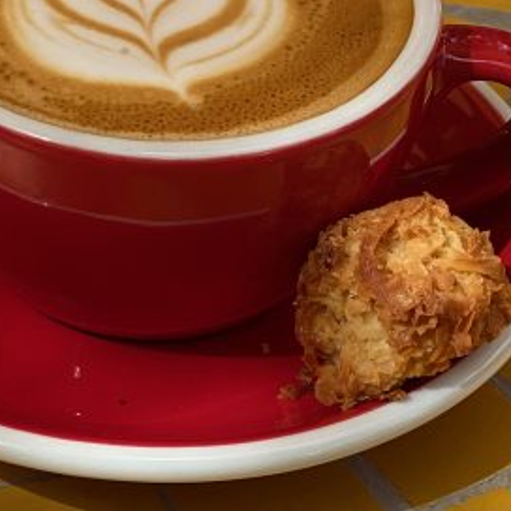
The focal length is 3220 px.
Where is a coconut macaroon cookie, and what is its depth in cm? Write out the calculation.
Position in the image: (397, 299)
Edges: (303, 359), (489, 239)
Size in pixels = sqrt((489 - 303)^2 + (359 - 239)^2) = 221 px
Actual size: about 4.0 cm
Depth = focal length * actual size / size in pixels = 3220 * 4.0 / 221 = 58.3 cm
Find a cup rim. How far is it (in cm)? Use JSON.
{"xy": [156, 147], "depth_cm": 57.9}
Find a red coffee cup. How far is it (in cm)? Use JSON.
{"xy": [188, 190], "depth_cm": 58.1}
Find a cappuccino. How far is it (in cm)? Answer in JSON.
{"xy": [156, 0], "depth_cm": 62.4}
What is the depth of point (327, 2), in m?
0.63
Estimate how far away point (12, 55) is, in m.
0.61
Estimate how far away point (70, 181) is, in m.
0.58
